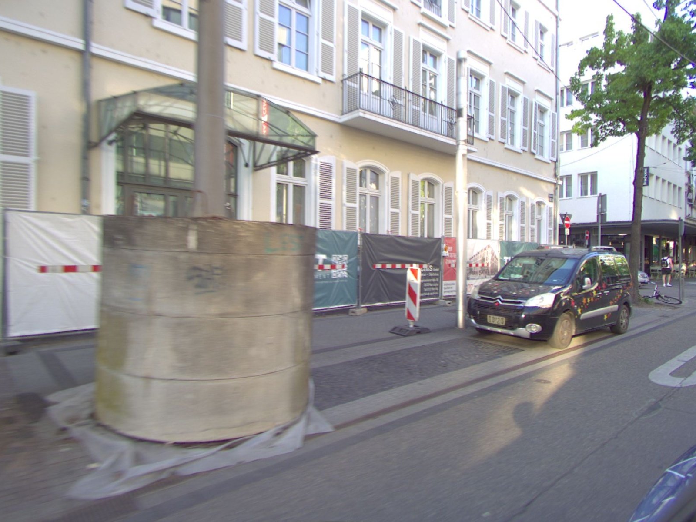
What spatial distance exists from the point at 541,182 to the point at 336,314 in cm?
1331

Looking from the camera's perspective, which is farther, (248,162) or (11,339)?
(248,162)

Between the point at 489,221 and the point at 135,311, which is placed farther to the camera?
the point at 489,221

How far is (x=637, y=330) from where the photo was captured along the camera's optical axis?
9.60m

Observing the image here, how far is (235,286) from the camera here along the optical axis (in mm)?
3608

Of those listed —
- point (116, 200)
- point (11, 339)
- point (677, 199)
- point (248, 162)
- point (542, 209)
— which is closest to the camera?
point (11, 339)

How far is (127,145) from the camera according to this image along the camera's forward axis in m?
7.96

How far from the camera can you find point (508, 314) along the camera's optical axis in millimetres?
7697

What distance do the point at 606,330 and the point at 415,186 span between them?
249 inches

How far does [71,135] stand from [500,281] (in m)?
8.14

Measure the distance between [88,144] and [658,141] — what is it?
35.9 metres

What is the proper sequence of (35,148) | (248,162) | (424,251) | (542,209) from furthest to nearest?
(542,209)
(424,251)
(248,162)
(35,148)

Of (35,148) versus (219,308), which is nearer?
(219,308)

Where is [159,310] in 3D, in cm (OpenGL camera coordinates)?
(-155, -40, -351)

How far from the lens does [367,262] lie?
10855 mm

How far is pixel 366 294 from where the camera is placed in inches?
428

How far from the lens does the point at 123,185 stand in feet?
25.9

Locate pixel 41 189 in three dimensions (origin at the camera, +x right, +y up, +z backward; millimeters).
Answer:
(-5049, 1136, -6935)

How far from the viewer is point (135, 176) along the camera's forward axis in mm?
8137

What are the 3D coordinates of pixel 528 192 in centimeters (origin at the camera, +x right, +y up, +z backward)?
(757, 277, -1839)

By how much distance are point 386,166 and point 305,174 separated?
2.81m

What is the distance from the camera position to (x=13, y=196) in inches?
262

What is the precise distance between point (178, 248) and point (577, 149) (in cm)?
3333
